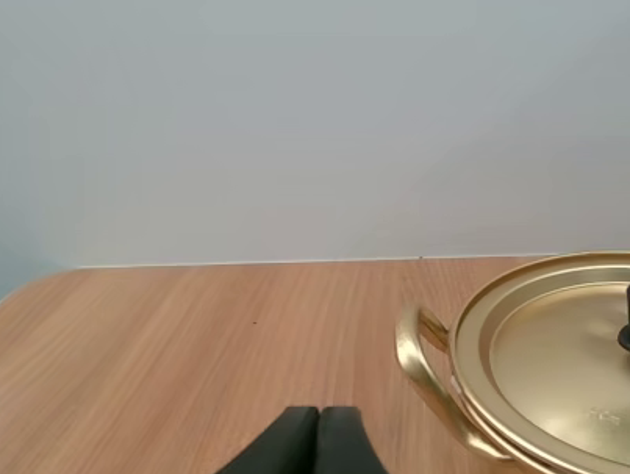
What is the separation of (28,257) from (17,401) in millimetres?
194

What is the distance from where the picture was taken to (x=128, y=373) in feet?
1.31

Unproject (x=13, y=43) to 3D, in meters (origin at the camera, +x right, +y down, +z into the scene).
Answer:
(-0.212, -0.136, 0.467)

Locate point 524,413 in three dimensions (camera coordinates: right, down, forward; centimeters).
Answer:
(8.0, 6.7, 22.0)

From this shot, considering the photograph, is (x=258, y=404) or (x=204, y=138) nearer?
(x=258, y=404)

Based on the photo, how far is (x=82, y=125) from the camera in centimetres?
48.9

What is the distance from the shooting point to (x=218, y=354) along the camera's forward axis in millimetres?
406

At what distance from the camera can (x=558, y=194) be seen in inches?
17.75

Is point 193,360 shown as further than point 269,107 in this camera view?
No

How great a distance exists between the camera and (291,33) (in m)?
0.43

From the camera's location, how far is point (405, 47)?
1.392 ft

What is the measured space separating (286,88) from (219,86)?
0.05 m

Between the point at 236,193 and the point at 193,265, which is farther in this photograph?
the point at 193,265

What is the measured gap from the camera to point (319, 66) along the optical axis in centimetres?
44.0

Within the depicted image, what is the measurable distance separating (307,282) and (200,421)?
0.16m

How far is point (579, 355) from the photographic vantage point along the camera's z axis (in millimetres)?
240

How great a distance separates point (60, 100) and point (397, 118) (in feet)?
0.82

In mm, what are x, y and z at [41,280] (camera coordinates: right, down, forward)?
(-229, 38, 539)

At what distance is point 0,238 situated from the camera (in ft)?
1.80

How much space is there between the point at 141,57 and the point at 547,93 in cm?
28.9

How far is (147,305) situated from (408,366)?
0.29 metres

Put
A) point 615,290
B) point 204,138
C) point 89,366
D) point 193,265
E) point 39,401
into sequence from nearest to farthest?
point 615,290 < point 39,401 < point 89,366 < point 204,138 < point 193,265

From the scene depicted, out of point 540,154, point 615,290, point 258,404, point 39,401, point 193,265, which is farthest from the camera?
point 193,265
